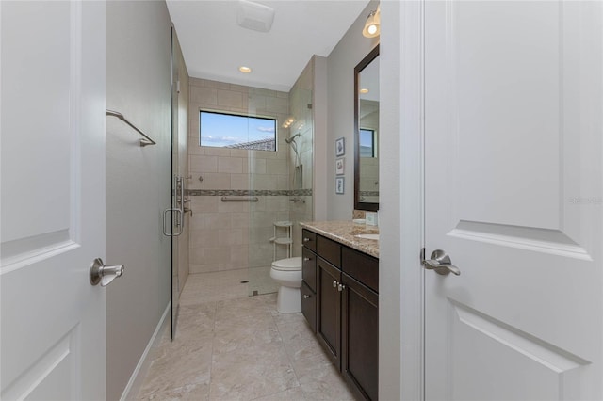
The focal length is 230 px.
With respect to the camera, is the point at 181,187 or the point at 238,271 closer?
the point at 181,187

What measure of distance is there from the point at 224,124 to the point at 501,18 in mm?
3421

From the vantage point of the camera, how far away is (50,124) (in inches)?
17.2

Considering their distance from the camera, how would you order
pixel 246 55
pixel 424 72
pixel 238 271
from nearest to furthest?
pixel 424 72, pixel 246 55, pixel 238 271

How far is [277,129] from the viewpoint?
3066 millimetres

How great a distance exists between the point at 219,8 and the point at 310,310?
8.81 ft

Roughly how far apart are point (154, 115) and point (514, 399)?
2.34 metres

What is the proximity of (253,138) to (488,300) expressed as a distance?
303cm

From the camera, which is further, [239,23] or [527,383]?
[239,23]

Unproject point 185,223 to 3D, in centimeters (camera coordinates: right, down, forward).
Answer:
(-151, 30, 296)

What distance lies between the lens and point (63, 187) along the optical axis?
1.57 feet

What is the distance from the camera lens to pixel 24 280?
375 mm

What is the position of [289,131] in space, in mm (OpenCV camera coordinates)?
(-158, -927, 3053)

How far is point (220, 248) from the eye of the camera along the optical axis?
3.50m

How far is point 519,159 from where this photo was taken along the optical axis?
54cm

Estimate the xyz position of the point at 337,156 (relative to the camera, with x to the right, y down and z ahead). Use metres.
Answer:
(0.39, -0.47, 2.43)

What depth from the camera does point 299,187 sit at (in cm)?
298

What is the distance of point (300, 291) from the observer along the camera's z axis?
2305 mm

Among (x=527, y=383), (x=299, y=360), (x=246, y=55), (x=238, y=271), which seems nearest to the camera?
(x=527, y=383)

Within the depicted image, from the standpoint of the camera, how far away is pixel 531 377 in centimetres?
52

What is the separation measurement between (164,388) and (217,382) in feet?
0.98

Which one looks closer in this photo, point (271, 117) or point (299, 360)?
point (299, 360)

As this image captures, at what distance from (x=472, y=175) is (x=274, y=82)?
3201 mm
